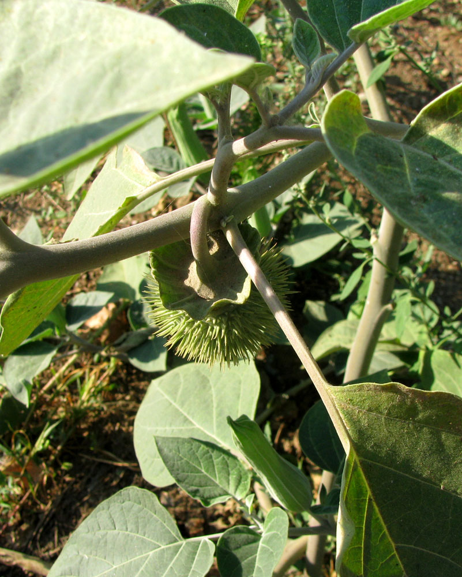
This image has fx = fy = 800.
Prompt: Ignore everything else; how wide is the spiny green seed pod at (220,316) (inches)? No need to be exact.
Response: ~2in

Prompt: Between the thick plant stem at (379,248) and the spiny green seed pod at (220,316), how far is it (inches)? No need to be exact.
Response: ~4in

Prompt: Compute the norm of the vector from the broad oval leaf at (191,410) to the young small leaf at (271,465). Measure in inches. No need to be exact.
Response: ~4in

